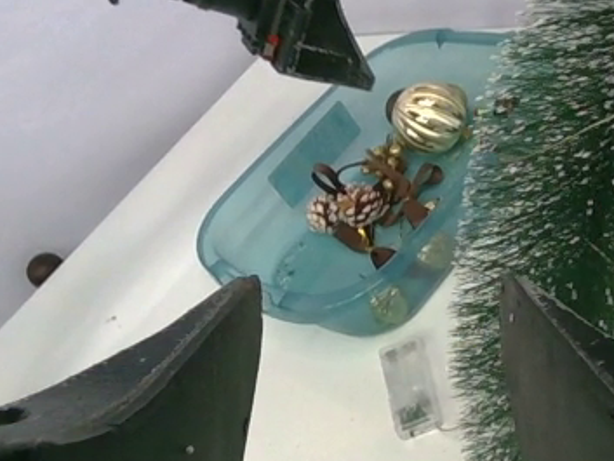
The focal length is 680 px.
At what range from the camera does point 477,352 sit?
265mm

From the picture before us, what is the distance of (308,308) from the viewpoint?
0.52 metres

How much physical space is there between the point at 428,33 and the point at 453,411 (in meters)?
0.43

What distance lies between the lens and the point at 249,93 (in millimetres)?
1028

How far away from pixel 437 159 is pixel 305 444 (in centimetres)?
32.0

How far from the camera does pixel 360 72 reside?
53.5cm

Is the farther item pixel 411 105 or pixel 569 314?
pixel 411 105

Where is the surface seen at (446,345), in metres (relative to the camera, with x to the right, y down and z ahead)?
(0.112, 0.092, 0.537)

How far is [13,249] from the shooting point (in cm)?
92.5

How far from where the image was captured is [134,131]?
101.7 centimetres

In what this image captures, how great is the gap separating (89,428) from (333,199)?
2.030 ft

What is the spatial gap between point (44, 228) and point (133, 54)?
0.27 m

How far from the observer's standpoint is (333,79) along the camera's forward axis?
0.53 metres

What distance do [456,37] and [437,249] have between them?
0.946 feet

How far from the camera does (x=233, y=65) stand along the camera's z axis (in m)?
1.12

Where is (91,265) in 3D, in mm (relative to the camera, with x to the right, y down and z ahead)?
(-267, 43, 885)

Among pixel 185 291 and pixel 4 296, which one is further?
pixel 4 296

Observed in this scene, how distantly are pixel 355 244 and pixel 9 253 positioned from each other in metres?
0.50

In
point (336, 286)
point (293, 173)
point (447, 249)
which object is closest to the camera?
point (447, 249)

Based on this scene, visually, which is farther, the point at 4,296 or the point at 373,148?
the point at 4,296

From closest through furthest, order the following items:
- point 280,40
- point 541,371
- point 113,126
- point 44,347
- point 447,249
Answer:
1. point 541,371
2. point 280,40
3. point 447,249
4. point 44,347
5. point 113,126

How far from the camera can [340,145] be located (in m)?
0.75

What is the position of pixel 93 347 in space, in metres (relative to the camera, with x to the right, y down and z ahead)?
(-0.227, 0.125, 0.762)
